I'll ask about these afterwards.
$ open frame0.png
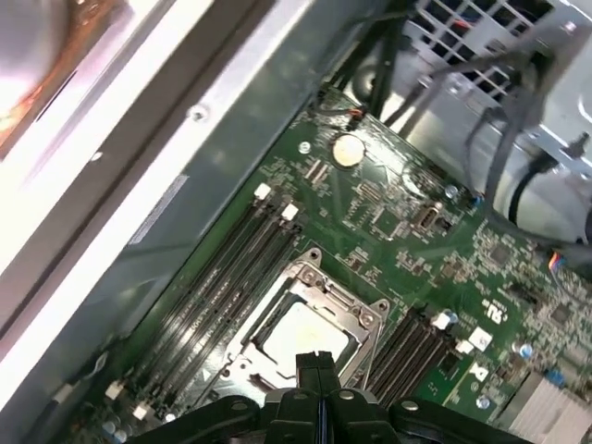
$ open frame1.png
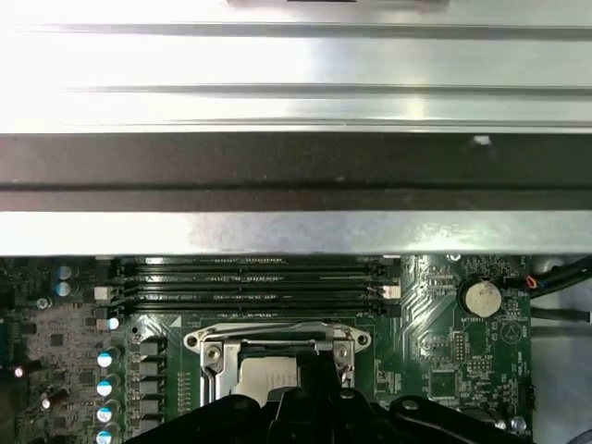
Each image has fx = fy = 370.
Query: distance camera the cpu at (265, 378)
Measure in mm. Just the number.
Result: 194
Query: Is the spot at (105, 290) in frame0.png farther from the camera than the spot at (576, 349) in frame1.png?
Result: No.
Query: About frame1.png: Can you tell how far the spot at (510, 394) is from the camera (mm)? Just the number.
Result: 204
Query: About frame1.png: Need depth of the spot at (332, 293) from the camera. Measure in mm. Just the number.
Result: 201
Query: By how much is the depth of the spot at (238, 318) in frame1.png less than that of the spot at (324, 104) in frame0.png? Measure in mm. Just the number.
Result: 35
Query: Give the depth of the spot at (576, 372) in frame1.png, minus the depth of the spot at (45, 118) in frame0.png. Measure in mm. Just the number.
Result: -33
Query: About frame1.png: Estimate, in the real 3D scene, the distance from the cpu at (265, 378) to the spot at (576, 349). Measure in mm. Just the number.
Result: 188
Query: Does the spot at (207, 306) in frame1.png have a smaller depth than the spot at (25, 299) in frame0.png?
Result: No.
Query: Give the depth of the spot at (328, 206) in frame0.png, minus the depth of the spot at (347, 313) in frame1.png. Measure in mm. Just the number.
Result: 35
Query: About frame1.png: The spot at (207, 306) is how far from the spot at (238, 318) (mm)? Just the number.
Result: 18
